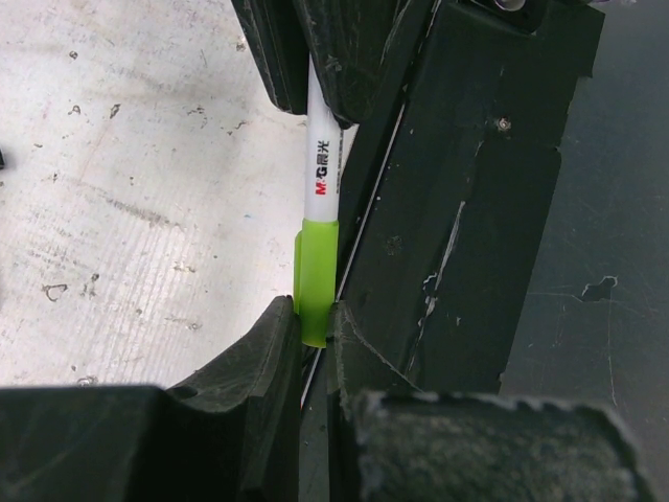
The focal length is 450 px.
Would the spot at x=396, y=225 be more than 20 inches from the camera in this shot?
no
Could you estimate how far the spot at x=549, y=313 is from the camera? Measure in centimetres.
Depth: 34 centimetres.
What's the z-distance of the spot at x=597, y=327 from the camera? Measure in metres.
The camera is 0.35 metres from the spot at x=597, y=327.
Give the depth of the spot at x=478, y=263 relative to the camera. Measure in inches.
Close to 13 inches.
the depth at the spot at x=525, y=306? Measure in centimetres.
It's roughly 34 centimetres from the lens.
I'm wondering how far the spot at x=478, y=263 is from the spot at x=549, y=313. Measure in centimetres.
~7 centimetres
